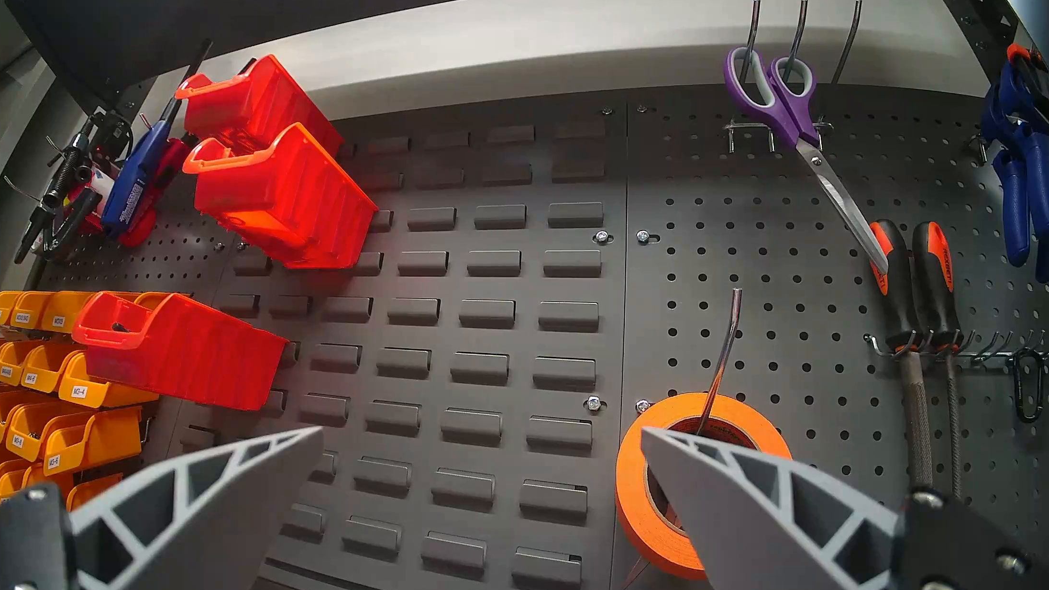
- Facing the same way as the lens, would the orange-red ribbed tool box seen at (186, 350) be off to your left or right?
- left
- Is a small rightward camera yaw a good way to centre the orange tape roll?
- yes
